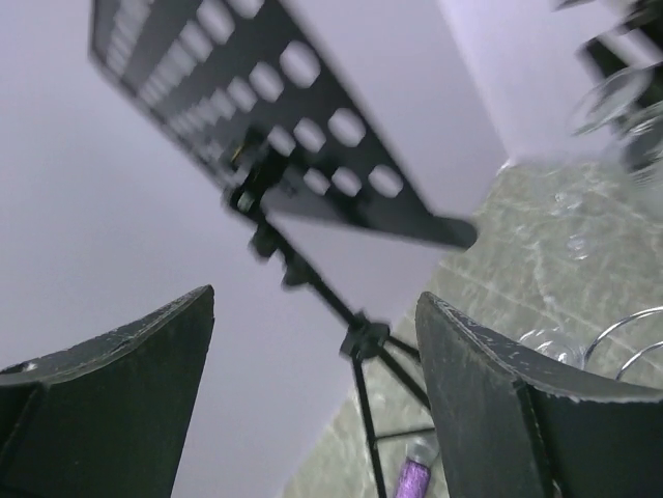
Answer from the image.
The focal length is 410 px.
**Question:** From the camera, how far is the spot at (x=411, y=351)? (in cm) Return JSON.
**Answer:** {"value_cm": 48.7}

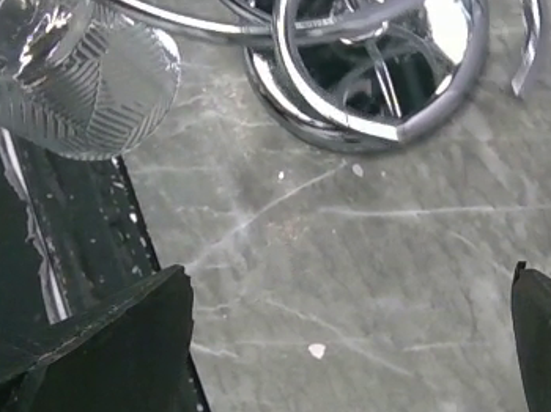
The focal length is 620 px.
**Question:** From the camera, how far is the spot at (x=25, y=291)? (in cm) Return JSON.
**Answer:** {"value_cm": 41.0}

